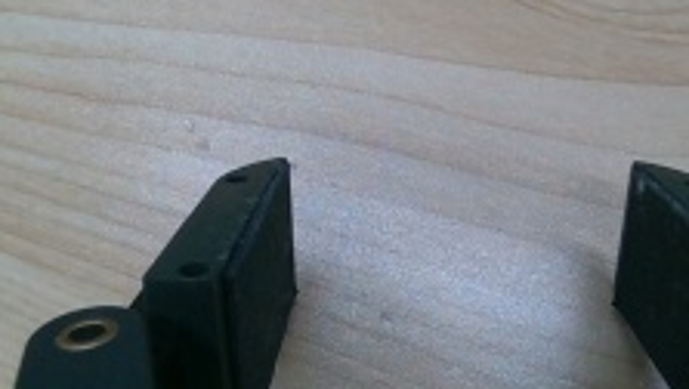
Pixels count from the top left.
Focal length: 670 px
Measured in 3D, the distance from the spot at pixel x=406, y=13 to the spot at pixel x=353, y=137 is 3.2 cm.
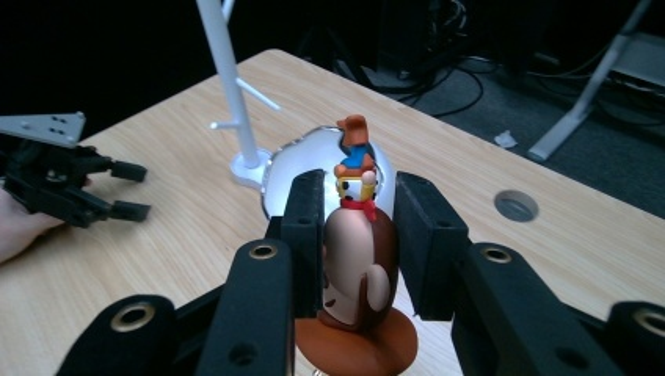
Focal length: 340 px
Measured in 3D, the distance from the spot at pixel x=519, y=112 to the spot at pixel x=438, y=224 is 169.7 cm.
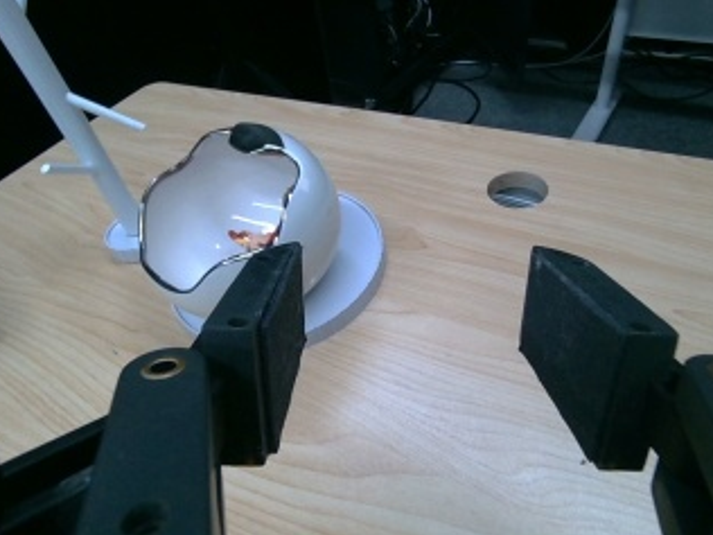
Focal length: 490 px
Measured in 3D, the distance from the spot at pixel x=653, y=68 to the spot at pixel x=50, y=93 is 192.2 cm.
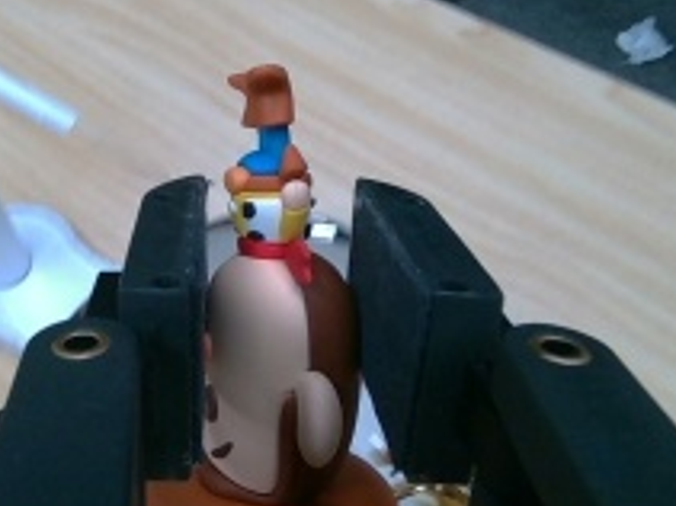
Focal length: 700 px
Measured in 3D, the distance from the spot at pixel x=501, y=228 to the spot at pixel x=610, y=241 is 4.2 cm.
